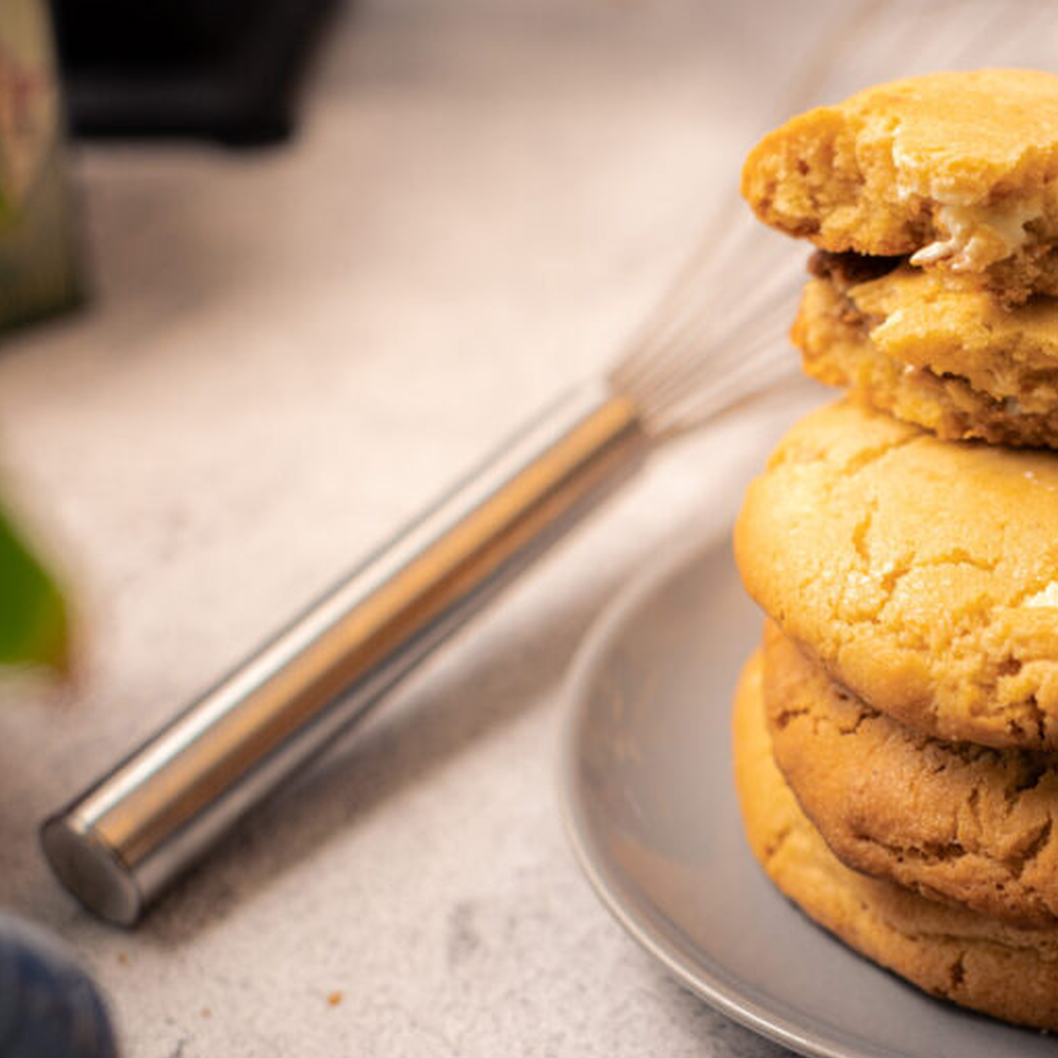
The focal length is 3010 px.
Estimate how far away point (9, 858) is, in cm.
40.4
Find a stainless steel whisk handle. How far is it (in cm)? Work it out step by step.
Location: (337, 660)
Endpoints: (71, 891), (633, 403)
Span in the image = sqrt((633 - 71)^2 + (891 - 403)^2) = 744 px
True span ≈ 10.1 cm
Distance = focal length * true span / span in the image = 3010 * 10.1 / 744 = 40.9 cm
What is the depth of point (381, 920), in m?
0.396
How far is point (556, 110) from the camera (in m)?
0.598
